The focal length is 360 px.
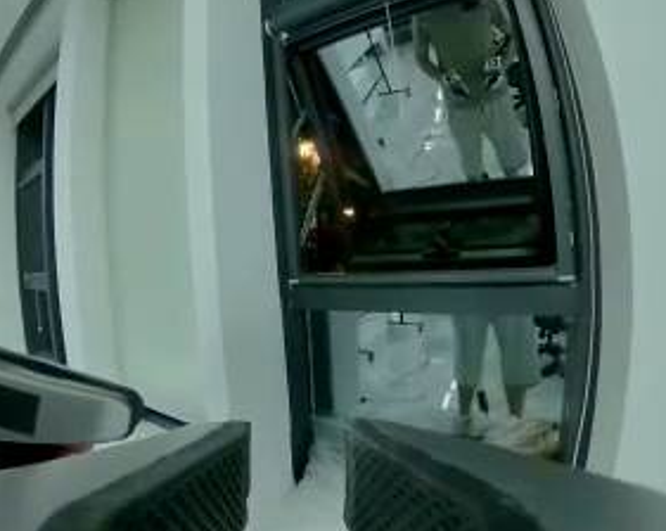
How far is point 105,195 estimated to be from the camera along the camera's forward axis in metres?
1.344

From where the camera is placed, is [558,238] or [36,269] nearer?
[558,238]

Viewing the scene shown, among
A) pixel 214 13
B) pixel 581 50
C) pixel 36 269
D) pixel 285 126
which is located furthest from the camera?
pixel 36 269

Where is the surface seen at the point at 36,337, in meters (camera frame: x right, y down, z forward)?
(-2.183, 0.570, 2.143)

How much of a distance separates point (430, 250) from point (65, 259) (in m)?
1.445

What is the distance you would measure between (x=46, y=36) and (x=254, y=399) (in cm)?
238.9

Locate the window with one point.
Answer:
[430,122]

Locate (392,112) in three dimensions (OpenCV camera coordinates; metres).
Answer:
(0.248, -0.615, 1.381)

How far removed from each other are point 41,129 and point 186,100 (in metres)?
2.063

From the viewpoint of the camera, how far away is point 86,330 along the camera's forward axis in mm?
1266

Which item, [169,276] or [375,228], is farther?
[375,228]

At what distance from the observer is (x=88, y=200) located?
129.2cm

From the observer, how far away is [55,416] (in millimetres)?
130

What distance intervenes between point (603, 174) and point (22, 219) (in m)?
3.289

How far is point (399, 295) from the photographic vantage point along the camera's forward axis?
87.4 cm

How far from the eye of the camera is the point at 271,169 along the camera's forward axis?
0.980 meters

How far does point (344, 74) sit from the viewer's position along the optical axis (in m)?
1.299

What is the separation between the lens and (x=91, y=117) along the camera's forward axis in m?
1.287
